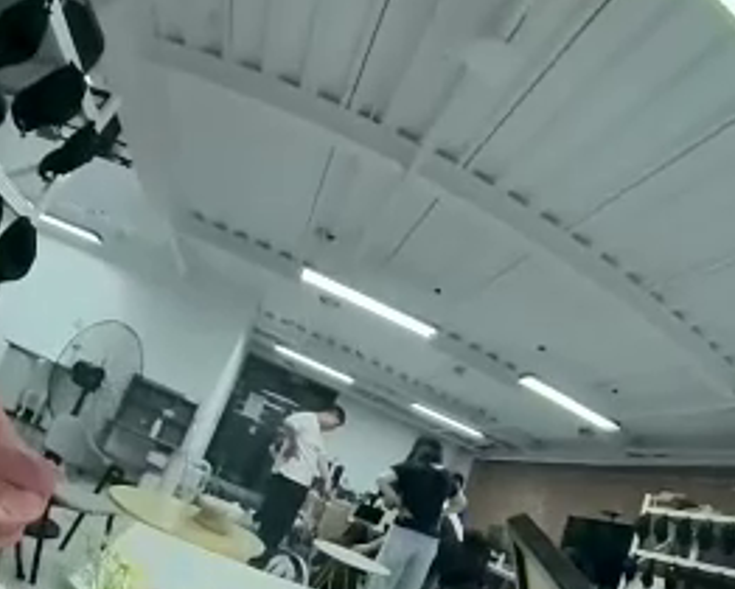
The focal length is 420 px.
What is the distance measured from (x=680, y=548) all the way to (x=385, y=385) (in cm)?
341.7

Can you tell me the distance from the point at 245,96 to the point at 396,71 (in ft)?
2.642

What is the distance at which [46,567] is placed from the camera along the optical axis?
1.473 m

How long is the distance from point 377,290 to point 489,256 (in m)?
1.337

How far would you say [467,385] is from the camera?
15.834ft

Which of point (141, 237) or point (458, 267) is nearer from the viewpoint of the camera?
point (458, 267)

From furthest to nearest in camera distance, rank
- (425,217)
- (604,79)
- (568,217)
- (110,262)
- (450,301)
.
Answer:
1. (110,262)
2. (450,301)
3. (425,217)
4. (568,217)
5. (604,79)

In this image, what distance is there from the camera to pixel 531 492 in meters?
4.531

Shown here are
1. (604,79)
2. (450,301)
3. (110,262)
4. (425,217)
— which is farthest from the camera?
(110,262)

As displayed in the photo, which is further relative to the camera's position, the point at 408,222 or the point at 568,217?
the point at 408,222

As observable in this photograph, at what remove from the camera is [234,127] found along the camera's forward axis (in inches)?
110.27

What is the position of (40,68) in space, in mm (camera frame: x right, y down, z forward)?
(-903, -720, 1011)

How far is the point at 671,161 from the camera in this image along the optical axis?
188.8 centimetres

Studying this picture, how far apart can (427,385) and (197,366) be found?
8.983 feet

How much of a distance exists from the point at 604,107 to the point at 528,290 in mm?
1640

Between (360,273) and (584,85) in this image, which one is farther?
(360,273)

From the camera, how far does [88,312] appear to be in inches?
165.45

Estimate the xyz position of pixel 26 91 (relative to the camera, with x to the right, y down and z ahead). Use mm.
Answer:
(-908, -630, 963)

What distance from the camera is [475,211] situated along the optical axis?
8.043 feet

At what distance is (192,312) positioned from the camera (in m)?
4.530

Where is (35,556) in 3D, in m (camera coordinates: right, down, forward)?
(-1.575, 1.168, 1.366)

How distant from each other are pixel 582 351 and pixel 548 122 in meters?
2.357

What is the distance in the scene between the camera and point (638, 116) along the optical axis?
70.73 inches
